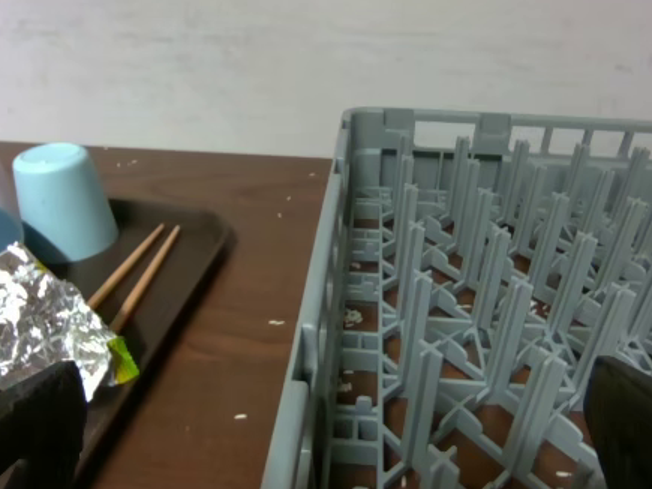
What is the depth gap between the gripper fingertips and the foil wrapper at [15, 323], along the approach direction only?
About 14.1 cm along the axis.

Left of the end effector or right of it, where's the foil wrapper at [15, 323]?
Looks like left.

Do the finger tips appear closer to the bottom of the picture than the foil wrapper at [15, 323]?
Yes.

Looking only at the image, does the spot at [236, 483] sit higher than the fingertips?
No.

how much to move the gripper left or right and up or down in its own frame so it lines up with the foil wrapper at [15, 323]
Move 17.5 cm to the left and 8.6 cm down.

